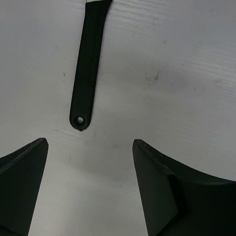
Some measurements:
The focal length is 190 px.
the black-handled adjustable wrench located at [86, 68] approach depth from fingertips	8 cm
